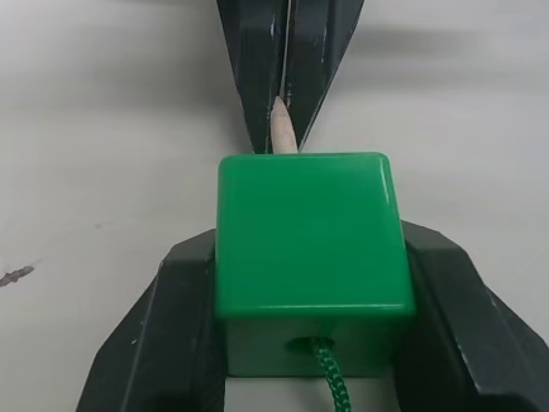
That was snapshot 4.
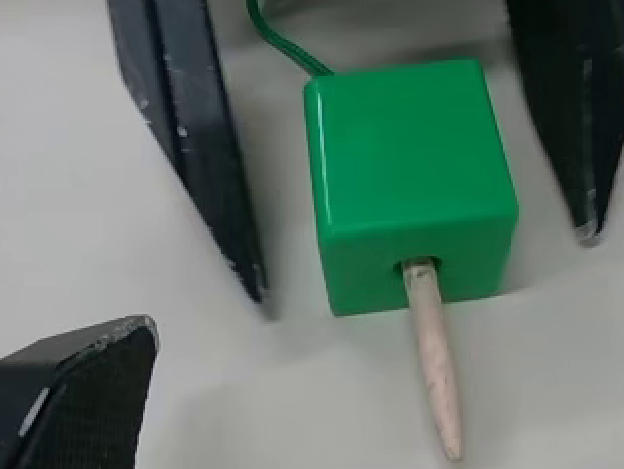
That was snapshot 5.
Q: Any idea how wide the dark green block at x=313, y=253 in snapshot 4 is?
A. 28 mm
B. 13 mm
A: A
